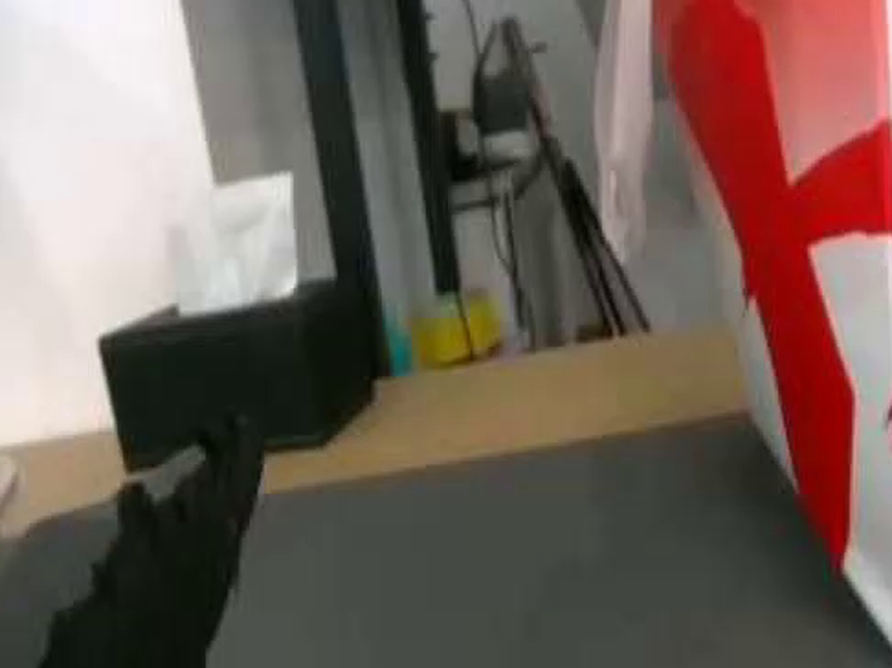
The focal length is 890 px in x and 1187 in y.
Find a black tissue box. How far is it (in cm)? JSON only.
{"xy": [285, 364], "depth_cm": 75.5}
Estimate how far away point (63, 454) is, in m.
0.909
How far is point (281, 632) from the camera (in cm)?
49.6
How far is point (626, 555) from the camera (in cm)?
49.8
